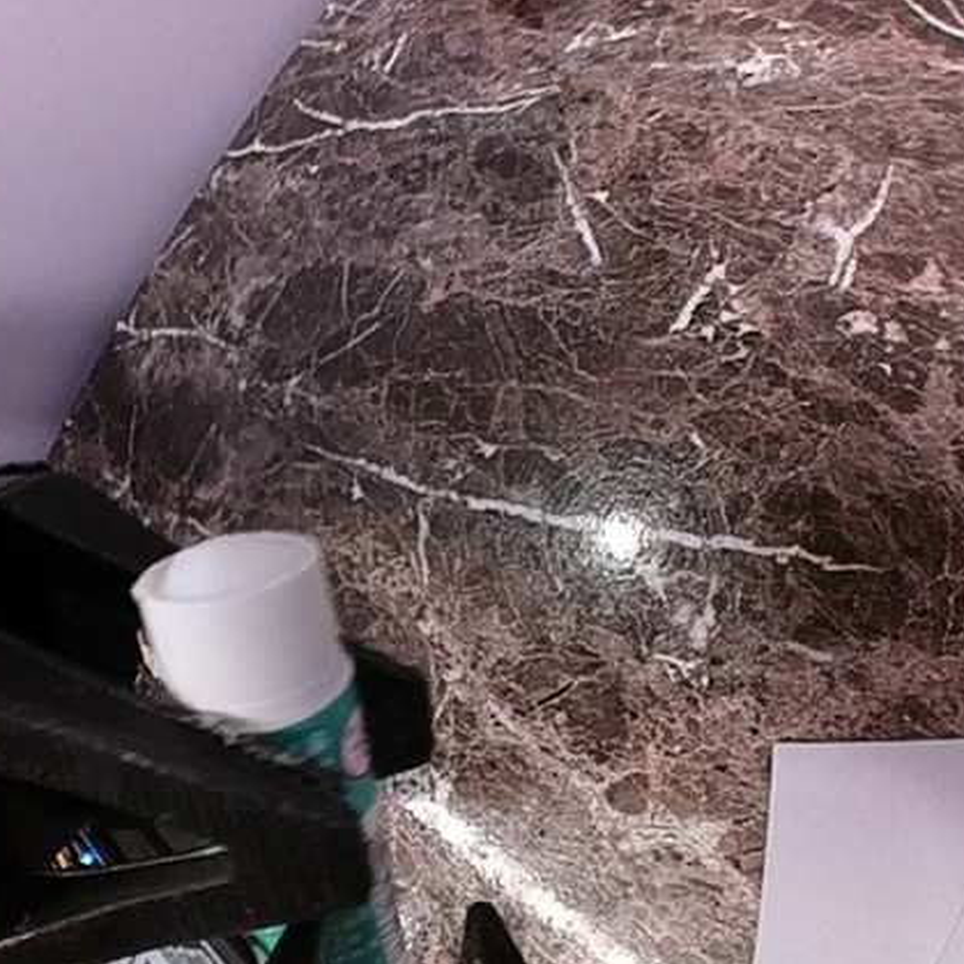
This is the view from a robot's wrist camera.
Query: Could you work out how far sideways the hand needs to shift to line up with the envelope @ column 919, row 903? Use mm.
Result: Right: 169 mm
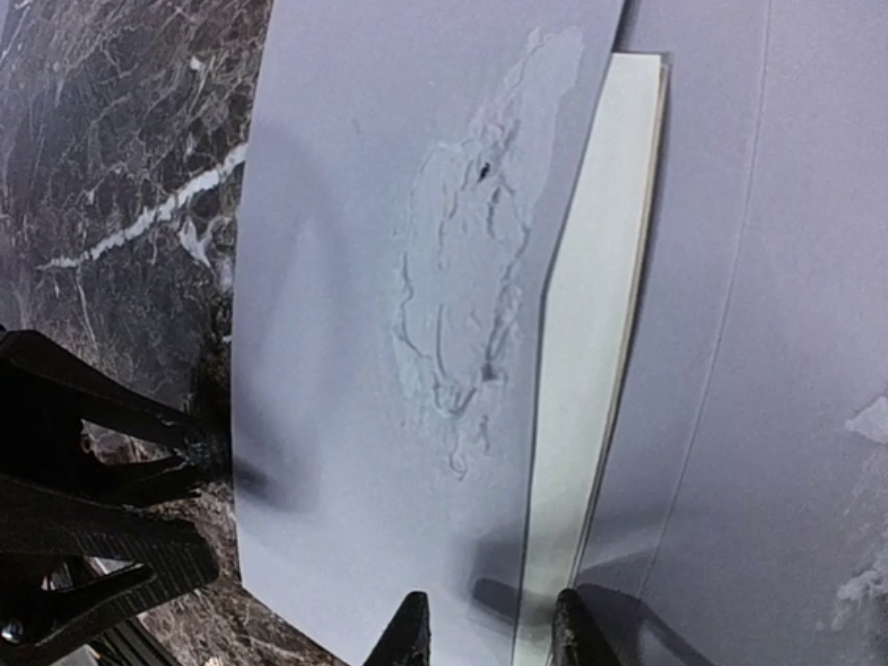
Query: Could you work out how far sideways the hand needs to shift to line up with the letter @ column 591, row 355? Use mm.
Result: Right: 16 mm
